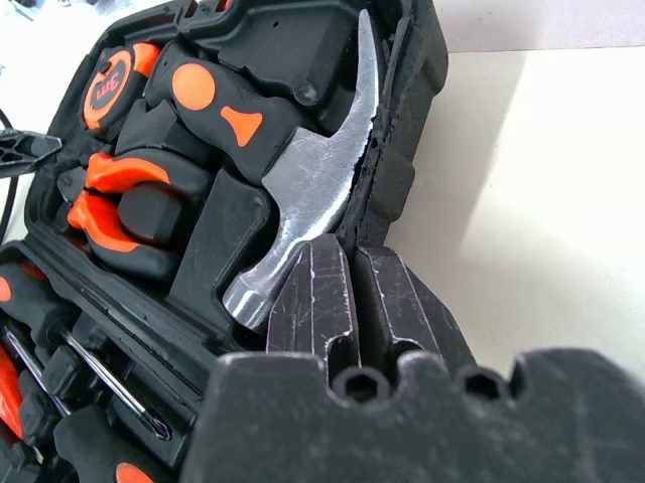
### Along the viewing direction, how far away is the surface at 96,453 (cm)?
12.9 centimeters

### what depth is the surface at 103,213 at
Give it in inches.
6.9 inches

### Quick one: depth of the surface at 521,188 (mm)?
116 millimeters

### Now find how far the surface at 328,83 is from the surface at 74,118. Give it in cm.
19.4 centimeters

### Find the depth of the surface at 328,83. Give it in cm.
12.4 centimeters

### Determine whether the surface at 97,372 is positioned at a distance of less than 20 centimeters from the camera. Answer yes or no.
yes

